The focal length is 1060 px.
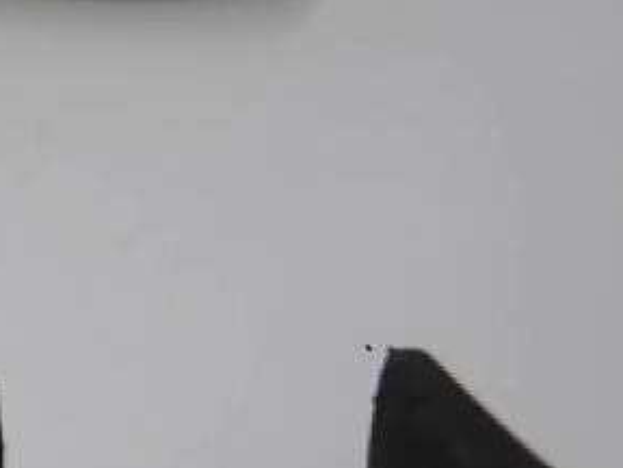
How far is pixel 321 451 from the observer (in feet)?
1.179

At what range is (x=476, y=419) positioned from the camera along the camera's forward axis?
104mm

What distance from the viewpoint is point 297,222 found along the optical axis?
41.7cm

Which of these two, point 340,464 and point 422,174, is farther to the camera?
point 422,174

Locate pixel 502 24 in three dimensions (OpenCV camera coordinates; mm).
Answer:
(88, -97, 504)

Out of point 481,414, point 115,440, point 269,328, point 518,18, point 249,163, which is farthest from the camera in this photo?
point 518,18

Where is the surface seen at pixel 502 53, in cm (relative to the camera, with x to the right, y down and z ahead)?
(8.6, -8.2, 49.1)

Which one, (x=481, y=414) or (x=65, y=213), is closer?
(x=481, y=414)

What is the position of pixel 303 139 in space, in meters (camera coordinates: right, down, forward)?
(-0.003, -0.039, 0.445)

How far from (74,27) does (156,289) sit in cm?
14.8

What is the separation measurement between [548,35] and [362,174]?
0.129m

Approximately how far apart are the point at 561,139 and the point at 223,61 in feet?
0.486

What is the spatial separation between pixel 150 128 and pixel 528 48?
0.180 m

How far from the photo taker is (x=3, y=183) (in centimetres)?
41.1

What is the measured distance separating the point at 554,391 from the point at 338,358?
76mm

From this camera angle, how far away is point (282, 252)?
0.407 metres

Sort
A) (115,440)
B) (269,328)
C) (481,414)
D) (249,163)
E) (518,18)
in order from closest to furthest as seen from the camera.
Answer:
1. (481,414)
2. (115,440)
3. (269,328)
4. (249,163)
5. (518,18)

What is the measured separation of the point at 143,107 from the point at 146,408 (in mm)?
143

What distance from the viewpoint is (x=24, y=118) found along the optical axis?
1.420 ft

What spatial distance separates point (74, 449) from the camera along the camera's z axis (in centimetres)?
34.7

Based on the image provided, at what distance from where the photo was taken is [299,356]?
0.381 m

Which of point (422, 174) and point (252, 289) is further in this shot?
point (422, 174)

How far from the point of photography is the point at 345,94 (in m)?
0.464
